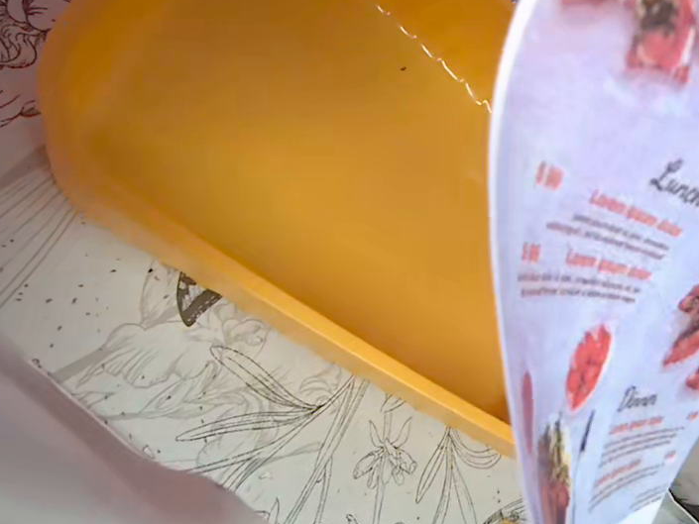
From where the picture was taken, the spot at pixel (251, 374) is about 372 mm away.
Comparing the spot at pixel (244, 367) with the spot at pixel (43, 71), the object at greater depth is the spot at pixel (244, 367).
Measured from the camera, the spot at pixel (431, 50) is 473 mm away.
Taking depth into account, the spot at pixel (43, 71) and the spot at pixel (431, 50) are 258 mm apart.
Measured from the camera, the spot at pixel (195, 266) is 310 mm away.
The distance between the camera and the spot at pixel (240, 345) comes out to 373 mm.
